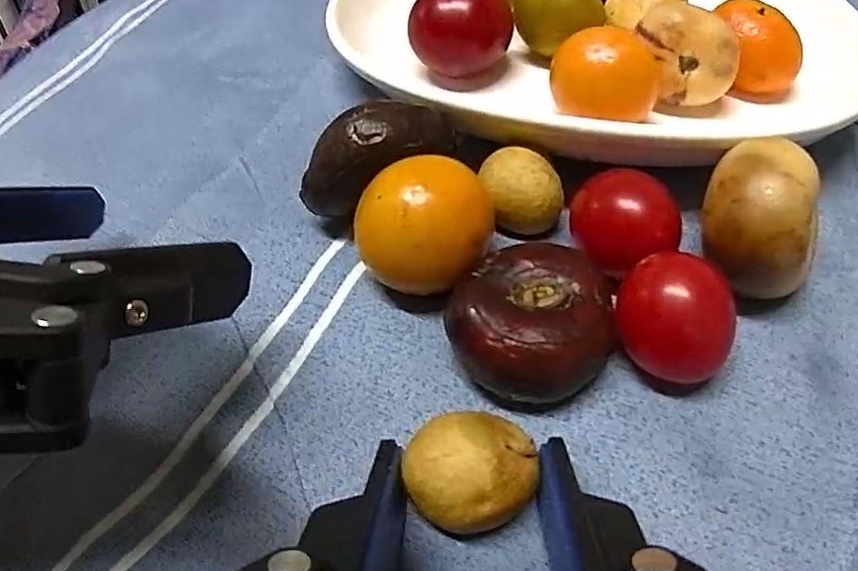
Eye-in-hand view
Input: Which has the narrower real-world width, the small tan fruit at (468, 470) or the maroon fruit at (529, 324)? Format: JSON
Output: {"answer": "small tan fruit"}
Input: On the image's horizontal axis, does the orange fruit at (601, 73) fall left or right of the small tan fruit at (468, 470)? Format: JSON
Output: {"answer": "right"}
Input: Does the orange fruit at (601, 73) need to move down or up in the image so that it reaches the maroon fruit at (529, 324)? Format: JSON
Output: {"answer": "down"}
